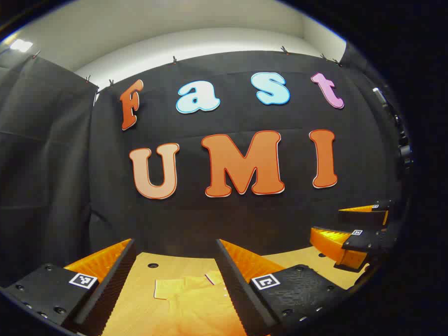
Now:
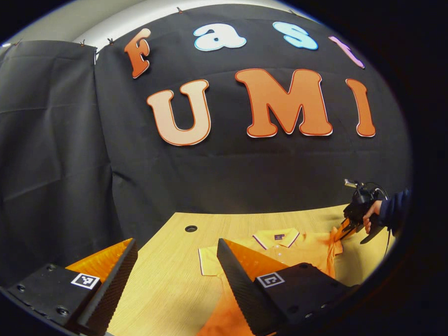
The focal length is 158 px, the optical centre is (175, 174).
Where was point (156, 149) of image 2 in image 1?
[131, 198]
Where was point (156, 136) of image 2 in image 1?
[133, 187]
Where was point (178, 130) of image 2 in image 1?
[151, 185]
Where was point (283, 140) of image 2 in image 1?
[236, 198]
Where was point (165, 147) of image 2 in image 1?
[139, 197]
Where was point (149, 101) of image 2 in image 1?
[131, 155]
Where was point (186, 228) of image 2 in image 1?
[149, 265]
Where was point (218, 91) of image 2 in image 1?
[186, 153]
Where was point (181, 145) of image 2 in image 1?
[151, 198]
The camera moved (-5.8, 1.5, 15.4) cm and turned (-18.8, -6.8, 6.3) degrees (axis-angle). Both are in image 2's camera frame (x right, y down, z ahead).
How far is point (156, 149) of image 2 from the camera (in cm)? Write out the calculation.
Same point in image 1: (131, 198)
Lens distortion: small
Corrected for the turn = (131, 198) rotated by (18.8, 6.8, -6.3) degrees = (151, 149)
Shift in x = 151 - 156 = -5 px, too small to triangulate
Depth by eye ≈ 78.9 cm
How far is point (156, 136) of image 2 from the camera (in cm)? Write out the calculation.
Same point in image 1: (133, 187)
Lens distortion: too large to triangulate
Depth by eye ≈ 76.3 cm
